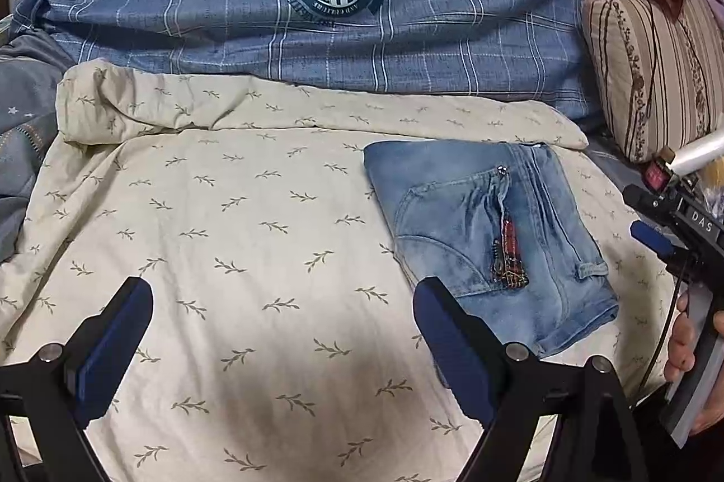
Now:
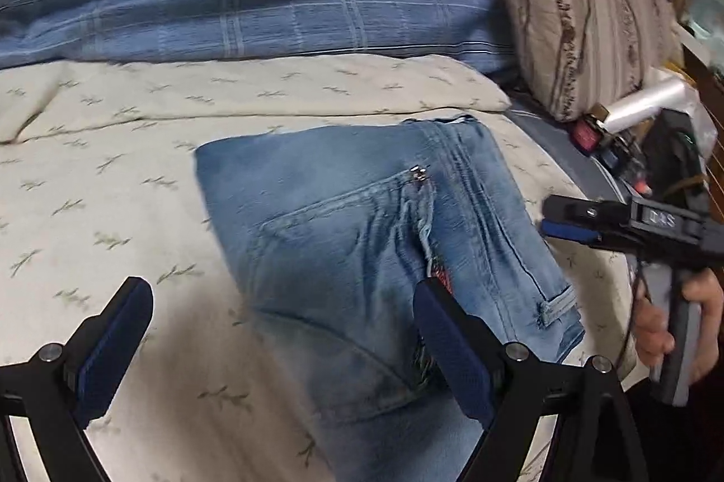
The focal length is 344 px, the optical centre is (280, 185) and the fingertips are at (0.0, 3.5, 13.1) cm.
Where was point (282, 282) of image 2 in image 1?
[420, 218]
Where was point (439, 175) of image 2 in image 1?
[515, 174]
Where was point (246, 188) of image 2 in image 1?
[398, 170]
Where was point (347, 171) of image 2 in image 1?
[460, 166]
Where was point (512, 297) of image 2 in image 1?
[557, 256]
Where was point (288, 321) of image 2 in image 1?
[423, 239]
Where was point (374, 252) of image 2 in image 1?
[472, 207]
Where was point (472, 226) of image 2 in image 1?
[534, 207]
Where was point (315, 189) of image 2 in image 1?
[441, 173]
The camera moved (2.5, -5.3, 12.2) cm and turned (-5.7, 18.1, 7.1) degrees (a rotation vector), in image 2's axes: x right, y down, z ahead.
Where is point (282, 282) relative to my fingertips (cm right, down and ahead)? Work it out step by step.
Match in image 1: (420, 218)
Lens distortion: small
Without the rotation = (420, 218) rotated by (5.7, -18.1, -7.1) degrees = (305, 173)
Parallax in y = 173 - 282 = -109 px
Pixels from centre = 173 - 185 = -12 px
Depth = (focal length * move down - pixels from centre * move ahead) / parallax = (344 * (-5.3) - (-12) * 12.2) / (-109) = (-1823.2 - (-146.4)) / (-109) = -1676.8 / (-109) = 15.4 cm
Right of the camera = (x - centre x) * depth / focal length = (282 - 280) * 15.4 / 344 = 0.1 cm
Down from the camera = (y - centre y) * depth / focal length = (282 - 185) * 15.4 / 344 = 4.3 cm
Offset = (right, down, depth) - fingertips = (0.1, 4.3, 15.4) - (0.0, 3.5, 13.1) = (0.1, 0.8, 2.3) cm
Would the fingertips close on that exact spot? no
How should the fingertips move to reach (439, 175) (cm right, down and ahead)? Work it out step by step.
Match in image 1: (515, 174)
Lens distortion: too large to triangulate
Estimated depth: about 18.7 cm
Right of the camera: about 9.4 cm
Down from the camera: about -0.6 cm
Offset = (right, down, depth) - fingertips = (9.4, -0.6, 18.7) - (0.0, 3.5, 13.1) = (9.4, -4.1, 5.6) cm
Would the fingertips close on that exact spot? no
